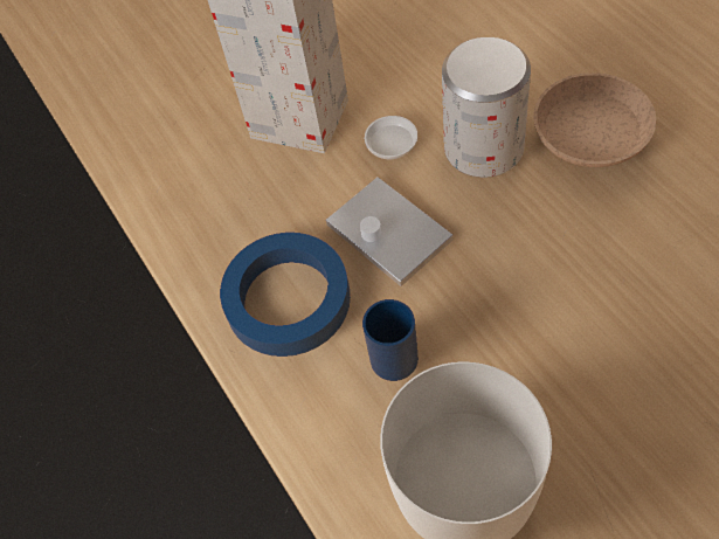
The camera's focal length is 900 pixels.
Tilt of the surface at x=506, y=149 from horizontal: 90 degrees
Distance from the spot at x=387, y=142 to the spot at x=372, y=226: 113 mm
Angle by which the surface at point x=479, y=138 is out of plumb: 0 degrees
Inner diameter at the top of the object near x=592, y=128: 103 mm
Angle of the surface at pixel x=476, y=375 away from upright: 1 degree
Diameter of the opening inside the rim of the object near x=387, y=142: 47 mm
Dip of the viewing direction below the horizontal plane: 58 degrees
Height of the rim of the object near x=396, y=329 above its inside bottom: 59 mm
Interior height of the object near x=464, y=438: 83 mm
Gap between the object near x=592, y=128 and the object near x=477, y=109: 10 mm
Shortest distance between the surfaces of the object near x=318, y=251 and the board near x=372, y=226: 22 mm
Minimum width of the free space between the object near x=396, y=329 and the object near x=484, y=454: 39 mm
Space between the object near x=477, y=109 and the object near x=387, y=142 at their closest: 25 mm
